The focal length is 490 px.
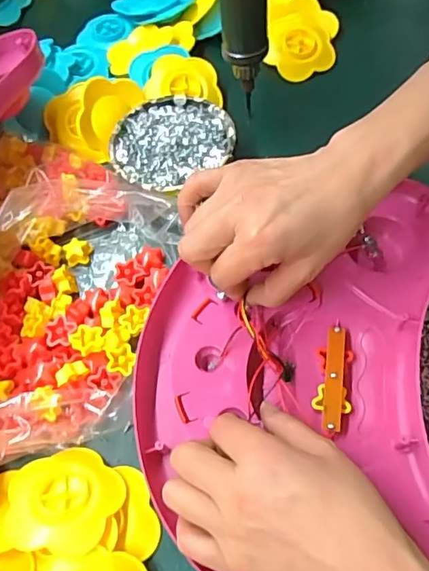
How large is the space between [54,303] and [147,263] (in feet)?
0.284

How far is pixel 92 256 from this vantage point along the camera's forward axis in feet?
1.513

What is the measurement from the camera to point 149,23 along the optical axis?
59.2cm

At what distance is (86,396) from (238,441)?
0.145 metres

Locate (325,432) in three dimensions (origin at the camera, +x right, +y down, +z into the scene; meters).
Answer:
(0.077, 0.104, 0.339)

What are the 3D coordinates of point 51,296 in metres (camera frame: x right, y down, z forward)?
(-0.141, 0.011, 0.422)

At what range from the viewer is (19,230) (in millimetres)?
438

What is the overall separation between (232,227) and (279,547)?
0.622 feet

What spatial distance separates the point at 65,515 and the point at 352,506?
18.7 centimetres

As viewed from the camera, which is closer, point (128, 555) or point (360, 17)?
point (128, 555)

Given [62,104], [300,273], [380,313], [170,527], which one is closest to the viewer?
[170,527]

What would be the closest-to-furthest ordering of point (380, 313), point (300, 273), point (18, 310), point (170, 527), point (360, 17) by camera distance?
point (170, 527) → point (300, 273) → point (380, 313) → point (18, 310) → point (360, 17)

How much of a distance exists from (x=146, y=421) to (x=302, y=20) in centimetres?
48.0

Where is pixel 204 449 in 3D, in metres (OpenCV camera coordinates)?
(-0.006, 0.100, 0.293)

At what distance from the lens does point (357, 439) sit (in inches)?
13.03

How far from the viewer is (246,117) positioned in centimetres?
53.4

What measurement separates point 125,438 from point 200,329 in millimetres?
104

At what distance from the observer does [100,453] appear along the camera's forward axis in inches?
14.42

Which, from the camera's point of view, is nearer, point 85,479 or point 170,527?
point 170,527

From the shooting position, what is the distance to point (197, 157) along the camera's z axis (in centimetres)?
46.6

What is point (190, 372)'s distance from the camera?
0.362 metres

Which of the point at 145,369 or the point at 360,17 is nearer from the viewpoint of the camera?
the point at 145,369

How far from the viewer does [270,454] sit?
0.270 m
